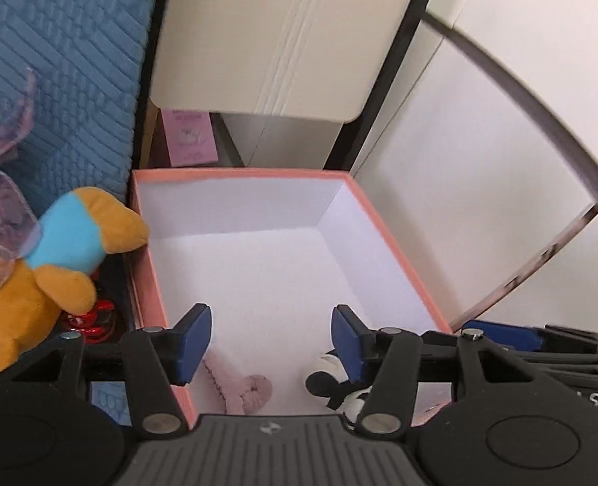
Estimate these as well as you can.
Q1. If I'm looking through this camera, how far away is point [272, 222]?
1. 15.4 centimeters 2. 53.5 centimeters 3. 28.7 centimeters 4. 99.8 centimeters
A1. 2

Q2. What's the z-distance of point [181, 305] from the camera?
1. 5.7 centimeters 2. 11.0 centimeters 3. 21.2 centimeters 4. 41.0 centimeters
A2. 4

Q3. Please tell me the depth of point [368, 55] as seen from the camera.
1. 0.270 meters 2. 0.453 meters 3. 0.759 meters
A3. 2

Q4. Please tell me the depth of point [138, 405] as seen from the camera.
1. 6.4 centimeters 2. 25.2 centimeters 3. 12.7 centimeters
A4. 1

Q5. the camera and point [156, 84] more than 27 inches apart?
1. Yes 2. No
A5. 2

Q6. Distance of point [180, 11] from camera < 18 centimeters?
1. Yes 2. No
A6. 2

